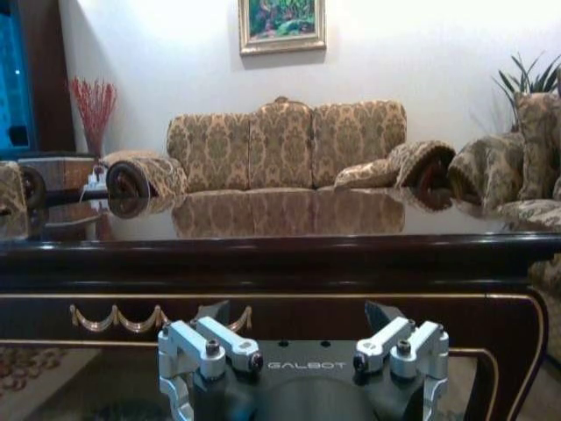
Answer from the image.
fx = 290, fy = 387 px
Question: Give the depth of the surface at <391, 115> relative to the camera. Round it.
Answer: I'd say 229 cm.

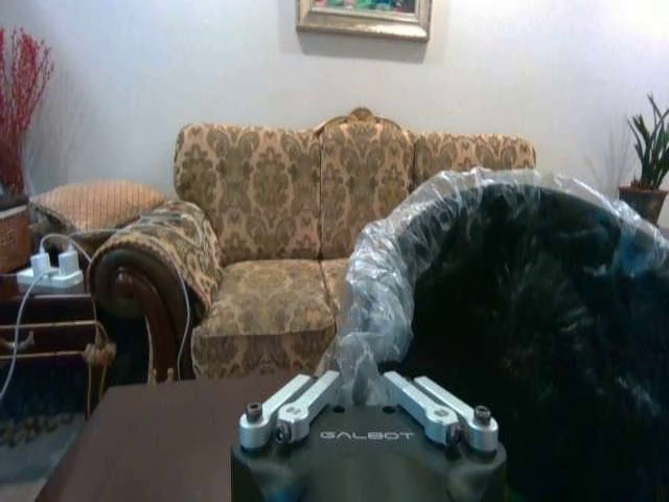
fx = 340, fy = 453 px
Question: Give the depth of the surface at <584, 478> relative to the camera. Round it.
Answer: I'd say 25 cm.

